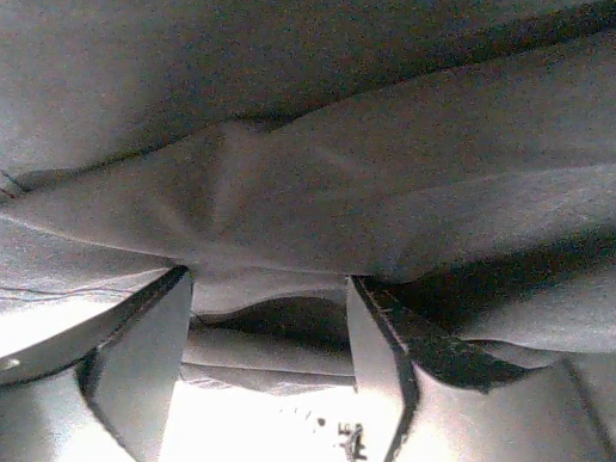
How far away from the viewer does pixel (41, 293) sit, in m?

0.141

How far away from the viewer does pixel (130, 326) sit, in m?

0.095

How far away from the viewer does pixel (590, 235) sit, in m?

0.102

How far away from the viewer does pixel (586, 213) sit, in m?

0.097

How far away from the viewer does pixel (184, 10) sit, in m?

0.070

